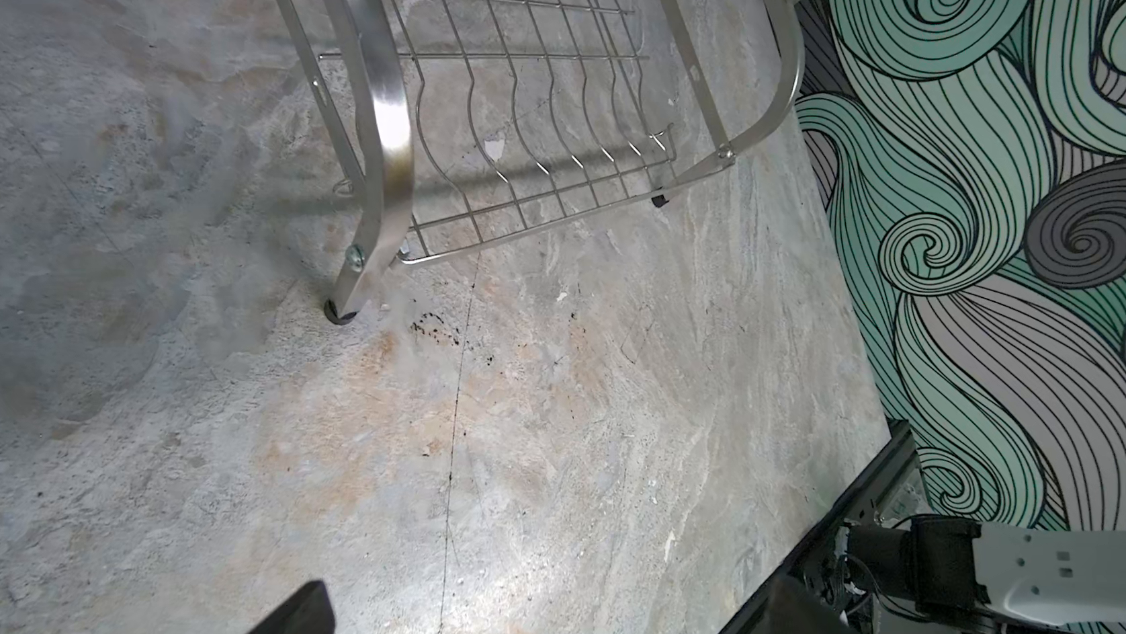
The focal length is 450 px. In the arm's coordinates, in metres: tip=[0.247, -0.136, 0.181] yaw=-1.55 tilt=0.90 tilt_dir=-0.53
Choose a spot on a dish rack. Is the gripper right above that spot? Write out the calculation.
Dish rack: pixel (516, 66)
Spot straight below the gripper: (359, 523)
Offset right in the image ≈ 0.085 m
Offset up in the image ≈ 0.314 m
Image right, in the arm's axes = (cos(yaw), sin(yaw)) = (cos(-1.55), sin(-1.55)) = (0.021, -1.000)
Image up, in the arm's axes = (-sin(yaw), cos(yaw)) = (1.000, 0.021)
Move = offset right × image right + offset up × image up = 0.085 × (0.021, -1.000) + 0.314 × (1.000, 0.021) = (0.316, -0.078) m
New position = tip + move = (0.247, -0.136) + (0.316, -0.078) = (0.563, -0.214) m
Distance to move = √(0.316² + (-0.078)²) = 0.325 m
Lined up (within 0.02 m)? 0.325 ≥ 0.02, so no
